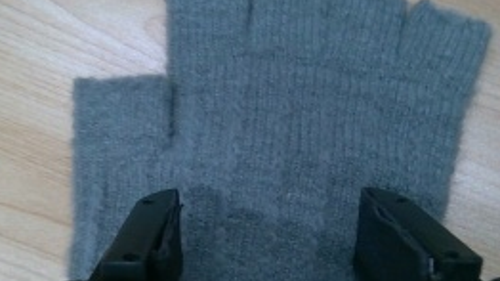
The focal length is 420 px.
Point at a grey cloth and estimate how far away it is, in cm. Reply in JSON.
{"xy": [304, 109], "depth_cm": 10.4}
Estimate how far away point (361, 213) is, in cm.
9.4
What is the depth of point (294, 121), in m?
0.10
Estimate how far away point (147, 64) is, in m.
0.13
